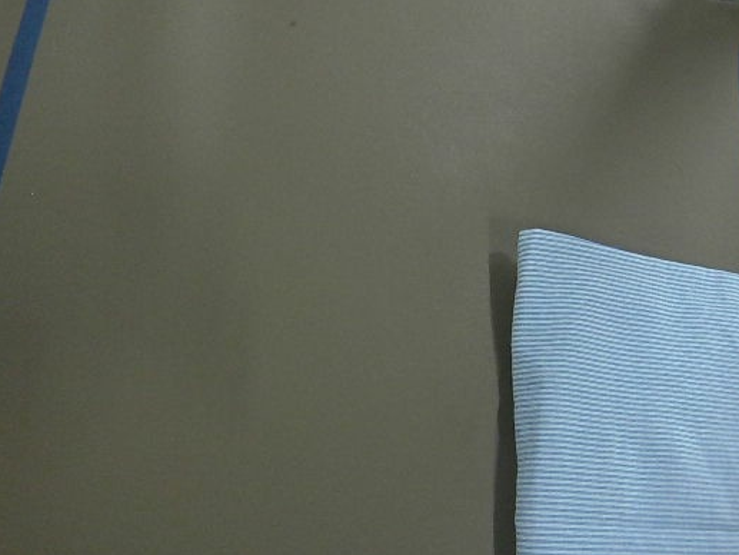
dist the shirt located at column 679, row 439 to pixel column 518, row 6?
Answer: 25.2 centimeters
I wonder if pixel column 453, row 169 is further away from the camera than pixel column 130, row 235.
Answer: Yes
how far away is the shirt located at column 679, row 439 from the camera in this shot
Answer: 32.2 centimeters
